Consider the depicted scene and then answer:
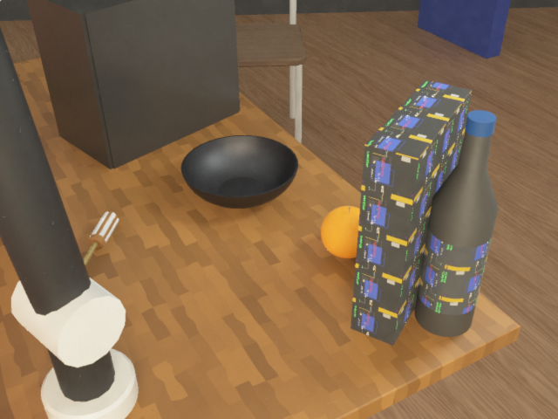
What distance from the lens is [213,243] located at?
0.998 metres

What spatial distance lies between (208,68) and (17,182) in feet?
2.487

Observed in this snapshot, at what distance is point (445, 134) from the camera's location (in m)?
0.735

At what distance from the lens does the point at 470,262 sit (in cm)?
76.0

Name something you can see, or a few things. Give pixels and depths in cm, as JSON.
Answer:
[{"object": "screwdriver", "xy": [101, 233], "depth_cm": 98.1}, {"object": "box", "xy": [403, 203], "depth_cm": 69.7}]

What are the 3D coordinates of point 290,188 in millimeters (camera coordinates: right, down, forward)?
(21, -36, 1118)

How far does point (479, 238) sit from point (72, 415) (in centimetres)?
49.8

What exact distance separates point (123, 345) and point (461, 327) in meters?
0.439

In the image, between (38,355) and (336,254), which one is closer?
(38,355)

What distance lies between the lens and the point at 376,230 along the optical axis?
737 mm

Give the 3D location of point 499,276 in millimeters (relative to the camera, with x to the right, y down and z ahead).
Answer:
(737, 223, 2138)

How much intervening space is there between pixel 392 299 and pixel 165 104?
0.631 meters

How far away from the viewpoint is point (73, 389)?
703mm

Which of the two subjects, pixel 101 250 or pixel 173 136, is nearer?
pixel 101 250

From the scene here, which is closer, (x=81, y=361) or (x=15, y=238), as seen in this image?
(x=15, y=238)

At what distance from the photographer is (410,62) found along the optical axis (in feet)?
11.805

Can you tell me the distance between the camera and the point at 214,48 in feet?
4.046

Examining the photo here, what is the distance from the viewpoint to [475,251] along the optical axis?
75.2cm
